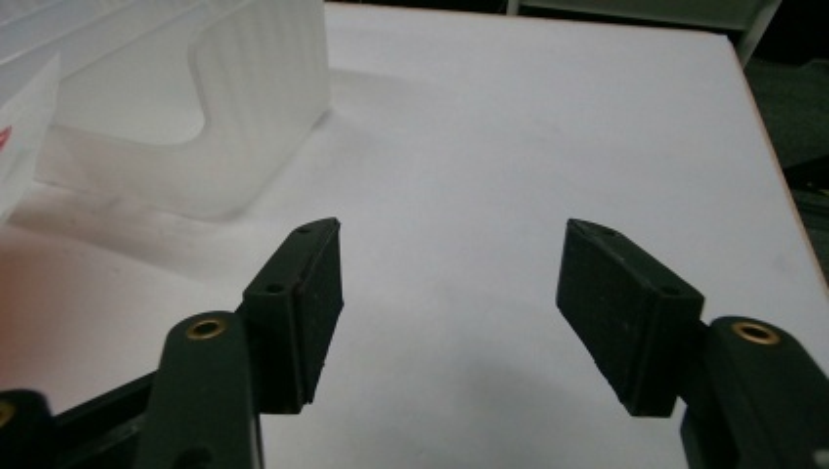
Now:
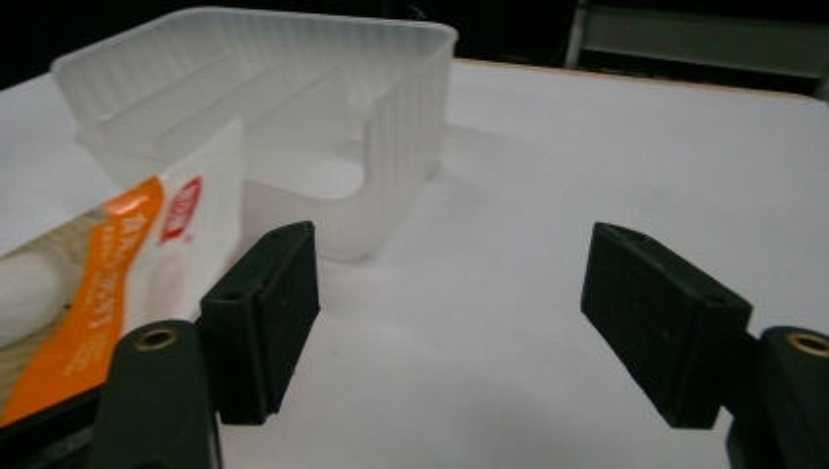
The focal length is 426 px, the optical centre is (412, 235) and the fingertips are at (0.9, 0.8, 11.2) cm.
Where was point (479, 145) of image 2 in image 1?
[376, 91]
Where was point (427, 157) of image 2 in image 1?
[307, 101]
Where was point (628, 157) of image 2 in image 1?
[532, 99]
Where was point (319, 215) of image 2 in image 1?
[157, 164]
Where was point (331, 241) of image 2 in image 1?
[181, 194]
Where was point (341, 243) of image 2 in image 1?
[192, 196]
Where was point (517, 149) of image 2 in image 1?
[415, 93]
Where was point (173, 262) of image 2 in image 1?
out of view
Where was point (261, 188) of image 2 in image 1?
[73, 132]
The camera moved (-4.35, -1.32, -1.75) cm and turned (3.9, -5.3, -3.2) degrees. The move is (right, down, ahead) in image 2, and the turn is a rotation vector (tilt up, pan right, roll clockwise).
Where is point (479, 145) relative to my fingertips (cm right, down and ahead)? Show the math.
Same point in image 1: (376, 91)
Lens distortion: small
With the camera's turn undone = (376, 91) rotated by (-3.9, 5.3, 3.2) degrees = (423, 122)
Disparity in x = 423 - 479 = -56 px
Pixels from centre = 423 - 412 = 11 px
Depth = (focal length * move right - pixels from centre * move ahead) / disparity = (426 * (-4.35) - 11 * (-1.75)) / (-56) = (-1853.1 - (-19.25)) / (-56) = -1833.85 / (-56) = 32.7 cm
Right of the camera = (x - centre x) * depth / focal length = (479 - 412) * 32.7 / 426 = 5.1 cm
Down from the camera = (y - centre y) * depth / focal length = (145 - 235) * 32.7 / 426 = -6.9 cm
From the fingertips = (right, down, depth) - fingertips = (5.1, -6.9, 32.7) - (0.9, 0.8, 11.2) = (4.2, -7.7, 21.5) cm
Would closing now pinch that exact spot? no
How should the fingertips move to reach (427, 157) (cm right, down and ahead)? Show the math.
Same point in image 1: (307, 101)
Lens distortion: small
With the camera's turn undone = (307, 101) rotated by (-3.9, 5.3, 3.2) degrees = (356, 130)
Disparity in x = 356 - 427 = -71 px
Pixels from centre = 356 - 412 = -56 px
Depth = (focal length * move right - pixels from centre * move ahead) / disparity = (426 * (-4.35) - (-56) * (-1.75)) / (-71) = (-1853.1 - 98) / (-71) = -1951.1 / (-71) = 27.5 cm
Right of the camera = (x - centre x) * depth / focal length = (427 - 412) * 27.5 / 426 = 1.0 cm
Down from the camera = (y - centre y) * depth / focal length = (157 - 235) * 27.5 / 426 = -5.0 cm
From the fingertips = (right, down, depth) - fingertips = (1.0, -5.0, 27.5) - (0.9, 0.8, 11.2) = (0.1, -5.8, 16.3) cm
Would closing now pinch that exact spot? no
